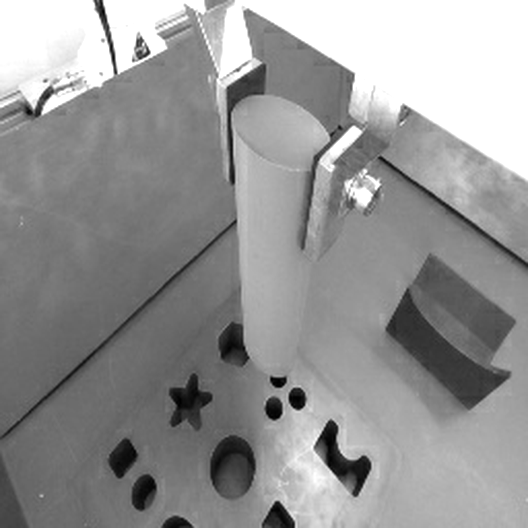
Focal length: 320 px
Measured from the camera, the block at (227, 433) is 12.5 in away.
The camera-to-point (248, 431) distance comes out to 12.6 in.
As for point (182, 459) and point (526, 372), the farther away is point (526, 372).
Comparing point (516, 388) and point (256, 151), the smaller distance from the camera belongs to point (256, 151).
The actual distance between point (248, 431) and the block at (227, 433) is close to 0.8 in.
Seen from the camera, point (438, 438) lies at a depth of 14.6 in.
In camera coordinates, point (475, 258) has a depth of 19.6 in.
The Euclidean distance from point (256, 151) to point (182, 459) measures 10.3 in.
